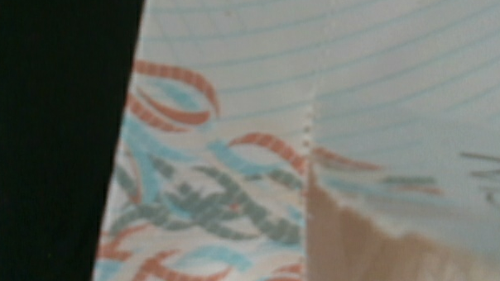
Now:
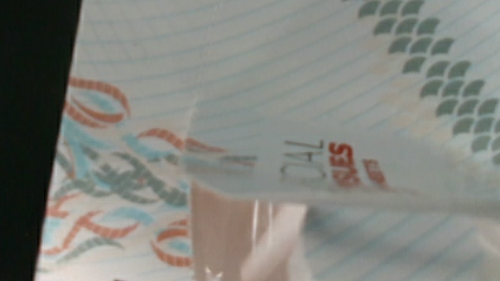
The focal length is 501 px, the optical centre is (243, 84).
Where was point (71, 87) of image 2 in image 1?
[137, 74]
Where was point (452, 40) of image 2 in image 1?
out of view
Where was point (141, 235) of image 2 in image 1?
out of view
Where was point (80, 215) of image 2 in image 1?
[147, 256]
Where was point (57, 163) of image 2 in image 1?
[116, 181]
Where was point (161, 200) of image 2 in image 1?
[262, 235]
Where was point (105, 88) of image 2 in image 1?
[185, 74]
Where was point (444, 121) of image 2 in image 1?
out of view
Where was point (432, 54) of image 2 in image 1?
out of view
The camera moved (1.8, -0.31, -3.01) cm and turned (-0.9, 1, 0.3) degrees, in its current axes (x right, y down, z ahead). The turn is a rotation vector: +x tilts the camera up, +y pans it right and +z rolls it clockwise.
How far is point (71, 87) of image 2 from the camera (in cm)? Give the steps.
In image 1: (137, 74)
Lens distortion: small
Without the rotation = (137, 74) rotated by (0.9, -1, -0.3) degrees = (128, 67)
Disparity in x = 128 - 71 = 57 px
Pixels from centre = 128 - 243 = -115 px
Depth = (focal length * move right - pixels from centre * move ahead) / disparity = (501 * 1.8 - (-115) * (-3.01)) / 57 = (901.8 - 346.15) / 57 = 555.65 / 57 = 9.7 cm
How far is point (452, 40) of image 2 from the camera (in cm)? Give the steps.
In image 1: out of view, so can't triangulate
Estimated depth ≈ 9.8 cm
